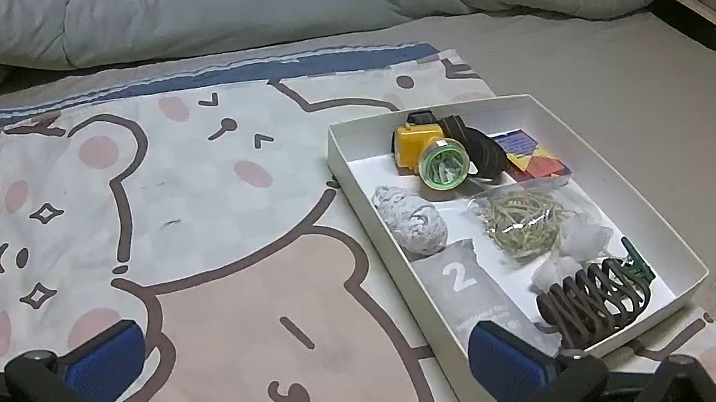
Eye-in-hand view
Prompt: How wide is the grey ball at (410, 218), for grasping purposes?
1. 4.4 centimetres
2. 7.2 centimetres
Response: 1. 4.4 centimetres

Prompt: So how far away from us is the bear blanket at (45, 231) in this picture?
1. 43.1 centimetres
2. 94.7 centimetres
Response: 1. 43.1 centimetres

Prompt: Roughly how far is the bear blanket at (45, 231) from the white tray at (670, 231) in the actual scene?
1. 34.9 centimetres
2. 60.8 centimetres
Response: 2. 60.8 centimetres

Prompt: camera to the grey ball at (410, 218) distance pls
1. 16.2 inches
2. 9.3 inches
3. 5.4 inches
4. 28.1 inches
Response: 1. 16.2 inches

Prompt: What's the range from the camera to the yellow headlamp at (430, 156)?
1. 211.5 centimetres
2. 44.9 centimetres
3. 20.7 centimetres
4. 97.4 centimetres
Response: 2. 44.9 centimetres

